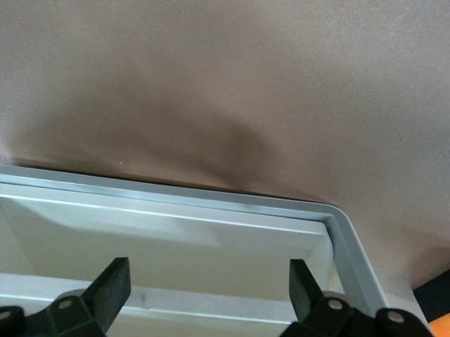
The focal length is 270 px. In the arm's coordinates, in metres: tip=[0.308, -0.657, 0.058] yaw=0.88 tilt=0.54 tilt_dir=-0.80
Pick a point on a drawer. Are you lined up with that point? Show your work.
Drawer: pixel (169, 238)
Spot straight below the gripper: (210, 274)
Offset right in the picture ≈ -0.037 m
Offset up in the picture ≈ -0.020 m (measured parallel to the ground, though from here the point appears above the landing spot)
Picture right, in the arm's axes = (cos(yaw), sin(yaw)) = (cos(0.88), sin(0.88)) = (0.637, 0.771)
Picture up, in the arm's axes = (-sin(yaw), cos(yaw)) = (-0.771, 0.637)
Move = offset right * picture right + offset up * picture up = -0.037 * (0.637, 0.771) + (-0.020) * (-0.771, 0.637) = (-0.008, -0.041) m
Target = tip + move = (0.308, -0.657) + (-0.008, -0.041) = (0.300, -0.698) m
Length of the move = sqrt((-0.008)^2 + (-0.041)^2) = 0.042 m
Lined up (within 0.02 m)? 0.042 >= 0.02, so no
